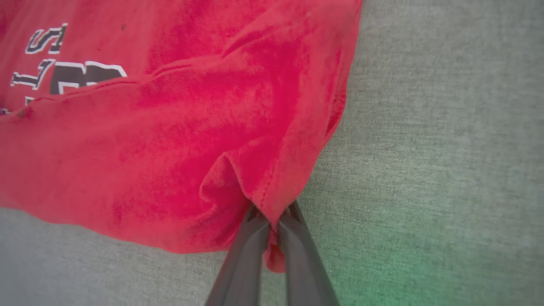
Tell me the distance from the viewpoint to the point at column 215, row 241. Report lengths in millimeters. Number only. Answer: 97
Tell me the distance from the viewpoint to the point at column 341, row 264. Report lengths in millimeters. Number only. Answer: 88
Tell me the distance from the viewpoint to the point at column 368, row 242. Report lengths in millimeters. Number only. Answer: 86
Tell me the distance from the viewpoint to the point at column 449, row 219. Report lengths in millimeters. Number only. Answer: 79
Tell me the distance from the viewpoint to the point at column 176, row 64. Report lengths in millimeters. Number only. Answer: 105
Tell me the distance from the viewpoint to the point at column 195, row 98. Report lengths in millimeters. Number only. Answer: 102
